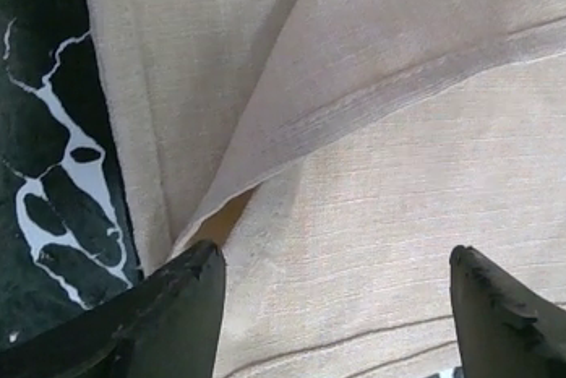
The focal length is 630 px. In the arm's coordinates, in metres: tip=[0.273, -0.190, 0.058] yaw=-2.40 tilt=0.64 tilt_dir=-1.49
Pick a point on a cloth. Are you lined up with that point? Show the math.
Cloth: at (409, 13)
Where the gripper would land if lowered vertically: (283, 195)
Offset right in the picture ≈ 0.031 m
Offset up in the picture ≈ 0.052 m
Picture right, in the arm's axes = (cos(yaw), sin(yaw)) = (cos(-2.40), sin(-2.40)) = (-0.737, -0.675)
Picture up, in the arm's axes = (-sin(yaw), cos(yaw)) = (0.675, -0.737)
Move = offset right × picture right + offset up × picture up = 0.031 × (-0.737, -0.675) + 0.052 × (0.675, -0.737) = (0.012, -0.059) m
New position = tip + move = (0.273, -0.190) + (0.012, -0.059) = (0.285, -0.249) m
Length of the move = √(0.012² + (-0.059)²) = 0.060 m
Lined up (within 0.02 m)? 0.060 ≥ 0.02, so no
